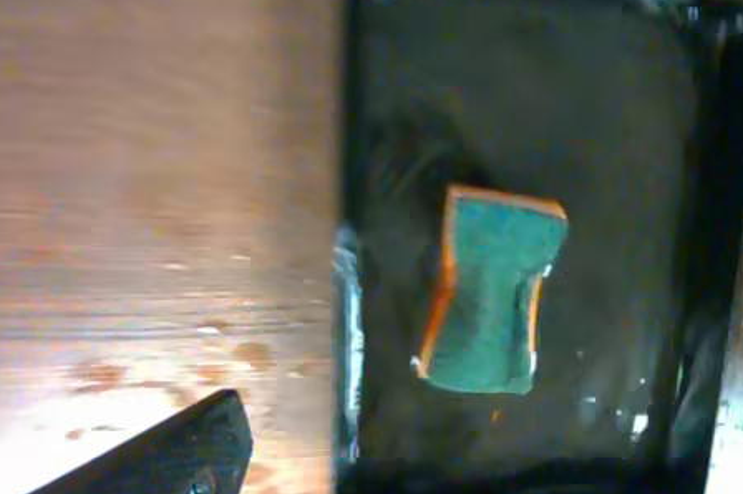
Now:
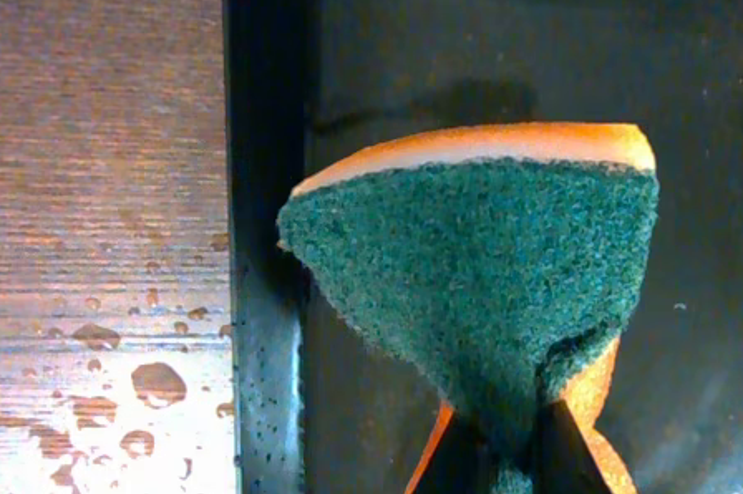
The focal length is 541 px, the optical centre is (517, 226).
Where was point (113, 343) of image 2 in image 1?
[224, 330]
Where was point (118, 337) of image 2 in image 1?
[228, 326]
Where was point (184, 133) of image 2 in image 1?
[277, 197]
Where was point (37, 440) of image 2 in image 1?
[170, 395]
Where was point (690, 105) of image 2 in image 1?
[582, 177]
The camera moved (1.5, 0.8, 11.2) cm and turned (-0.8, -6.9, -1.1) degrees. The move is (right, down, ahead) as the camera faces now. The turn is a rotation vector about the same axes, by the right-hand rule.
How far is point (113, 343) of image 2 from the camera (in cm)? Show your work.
Match in image 1: (224, 330)
Lens distortion: small
Without the rotation = (224, 330) rotated by (0.8, 6.9, 1.1) degrees = (302, 312)
Shift in x = 302 - 113 = 189 px
Pixels from centre = 302 - 517 = -215 px
Depth = (focal length * move right - pixels from centre * move ahead) / shift = (541 * 1.5 - (-215) * 11.2) / 189 = (811.5 - (-2408)) / 189 = 3219.5 / 189 = 17.0 cm
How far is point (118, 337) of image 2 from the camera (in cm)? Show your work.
Match in image 1: (228, 326)
Lens distortion: small
Without the rotation = (228, 326) rotated by (0.8, 6.9, 1.1) degrees = (306, 308)
Shift in x = 306 - 118 = 188 px
Pixels from centre = 306 - 517 = -211 px
Depth = (focal length * move right - pixels from centre * move ahead) / shift = (541 * 1.5 - (-211) * 11.2) / 188 = (811.5 - (-2363.2)) / 188 = 3174.7 / 188 = 16.9 cm
